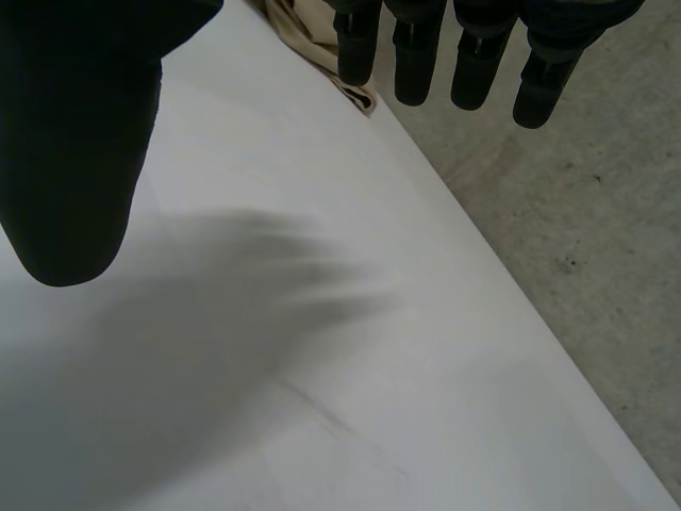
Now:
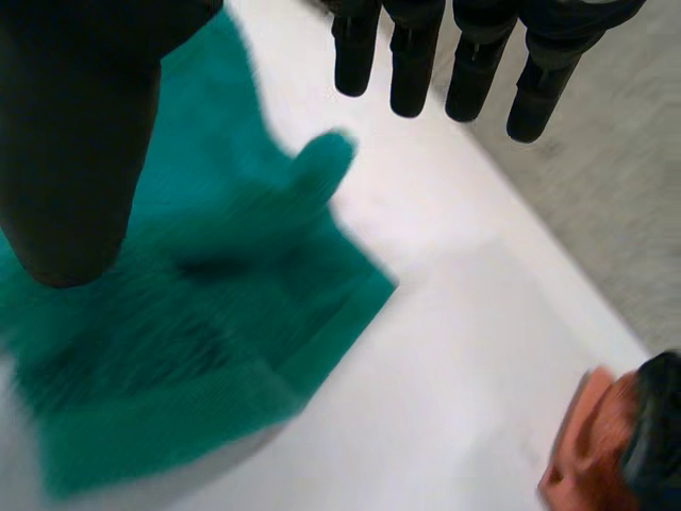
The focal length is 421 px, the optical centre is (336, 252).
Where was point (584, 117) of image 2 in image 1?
[605, 237]
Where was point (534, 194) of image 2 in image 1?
[550, 307]
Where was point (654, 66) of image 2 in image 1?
[676, 199]
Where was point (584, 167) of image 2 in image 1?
[604, 287]
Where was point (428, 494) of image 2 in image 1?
out of view
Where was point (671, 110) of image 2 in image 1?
out of view
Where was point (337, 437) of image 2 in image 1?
out of view
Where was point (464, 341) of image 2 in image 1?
[519, 484]
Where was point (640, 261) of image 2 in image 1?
[662, 392]
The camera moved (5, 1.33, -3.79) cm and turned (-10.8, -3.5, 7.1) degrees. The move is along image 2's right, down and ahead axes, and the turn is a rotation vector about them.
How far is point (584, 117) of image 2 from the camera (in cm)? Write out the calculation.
In image 1: (605, 237)
Lens distortion: small
With the camera's turn undone = (605, 237) rotated by (10.8, 3.5, -7.1) degrees = (643, 116)
Disparity in x = 643 − 584 = 59 px
Pixels from centre = 643 − 336 = 307 px
Depth = (focal length × move right − pixels from centre × move ahead) ÷ disparity = (421 × 5 − 307 × (-3.79)) ÷ 59 = (2105 − (-1163.53)) ÷ 59 = 3268.53 ÷ 59 = 55.4 cm
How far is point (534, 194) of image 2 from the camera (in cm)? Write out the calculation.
In image 1: (550, 307)
Lens distortion: small
With the camera's turn undone = (550, 307) rotated by (10.8, 3.5, -7.1) degrees = (584, 199)
Disparity in x = 584 − 534 = 50 px
Pixels from centre = 584 − 336 = 248 px
Depth = (focal length × move right − pixels from centre × move ahead) ÷ disparity = (421 × 5 − 248 × (-3.79)) ÷ 50 = (2105 − (-939.92)) ÷ 50 = 3044.92 ÷ 50 = 60.9 cm
